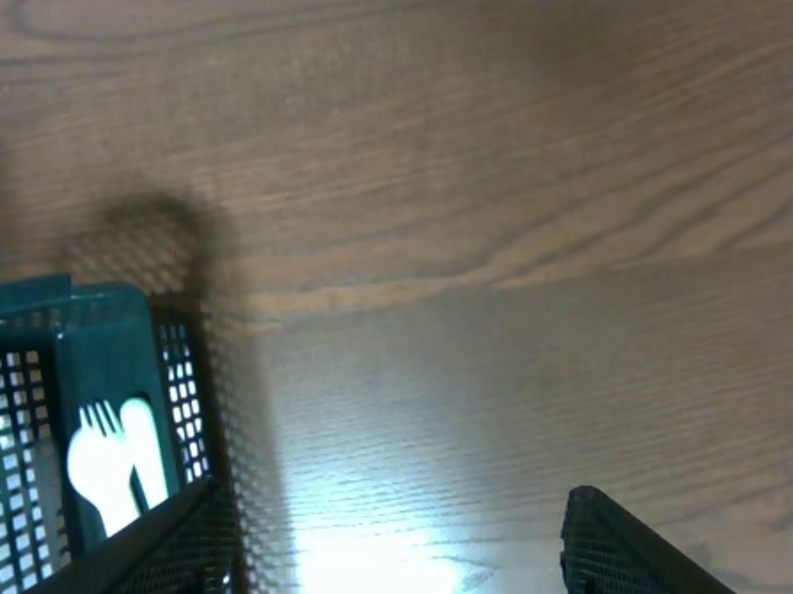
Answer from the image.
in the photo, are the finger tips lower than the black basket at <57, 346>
Yes
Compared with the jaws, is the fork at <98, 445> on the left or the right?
Left
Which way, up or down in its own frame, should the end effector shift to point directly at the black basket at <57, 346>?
Down
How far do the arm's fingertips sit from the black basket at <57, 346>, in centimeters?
37.4 centimeters
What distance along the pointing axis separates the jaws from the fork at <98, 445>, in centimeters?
24.0 centimeters
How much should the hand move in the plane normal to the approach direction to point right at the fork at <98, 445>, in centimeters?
20.0 centimeters to the left, then 16.7 centimeters down
